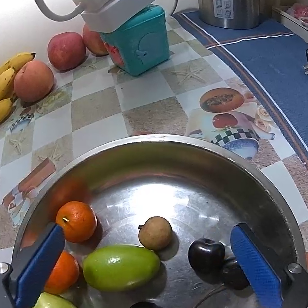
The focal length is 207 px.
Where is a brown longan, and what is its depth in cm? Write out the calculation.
Position in the image: (155, 232)
Edge pixels: (142, 245), (169, 223)
Apparent size = √((169 - 142)² + (245 - 223)²) = 35 px
Actual size ≈ 2.6 cm
Distance = focal length × actual size / apparent size = 207 × 2.6 / 35 = 15.4 cm
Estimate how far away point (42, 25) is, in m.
0.30
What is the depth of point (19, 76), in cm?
27.0
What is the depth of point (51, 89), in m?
0.31
